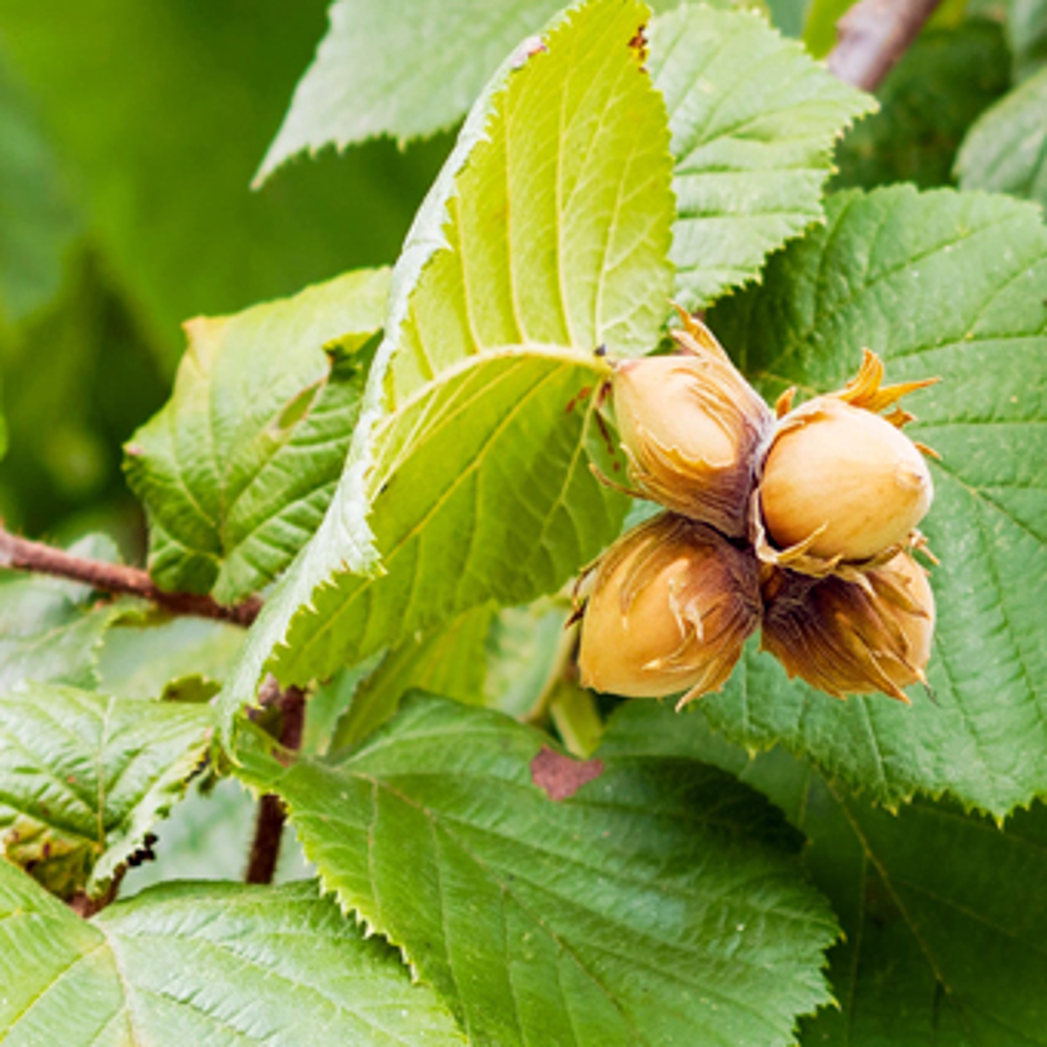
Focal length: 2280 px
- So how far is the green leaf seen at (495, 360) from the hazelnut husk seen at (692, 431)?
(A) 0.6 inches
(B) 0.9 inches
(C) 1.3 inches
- C
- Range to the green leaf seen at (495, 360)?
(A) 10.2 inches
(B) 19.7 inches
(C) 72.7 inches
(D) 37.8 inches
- A
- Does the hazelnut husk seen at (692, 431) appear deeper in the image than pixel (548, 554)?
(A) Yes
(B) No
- B
